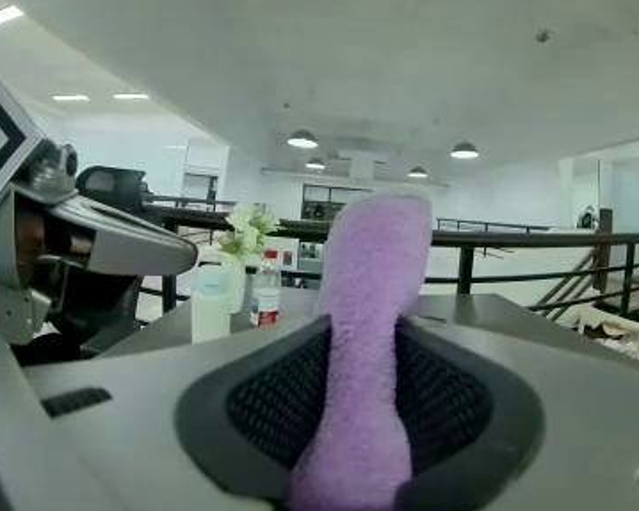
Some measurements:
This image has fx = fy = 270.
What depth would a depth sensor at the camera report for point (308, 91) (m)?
4.47 meters
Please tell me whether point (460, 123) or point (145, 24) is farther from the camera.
point (460, 123)
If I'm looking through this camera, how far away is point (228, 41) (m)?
3.10 meters
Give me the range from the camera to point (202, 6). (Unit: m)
2.24 meters
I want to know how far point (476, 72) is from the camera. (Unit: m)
3.02 meters
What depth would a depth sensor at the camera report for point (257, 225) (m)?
0.76 meters
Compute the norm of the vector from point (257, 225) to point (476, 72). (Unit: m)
4.35 meters
